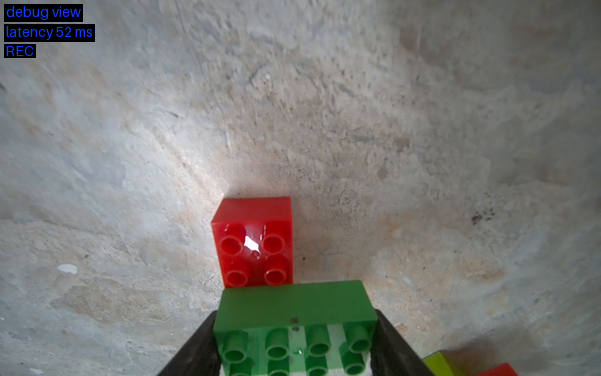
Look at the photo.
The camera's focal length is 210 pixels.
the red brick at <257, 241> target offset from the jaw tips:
1 centimetre to the left, 4 centimetres up, 0 centimetres forward
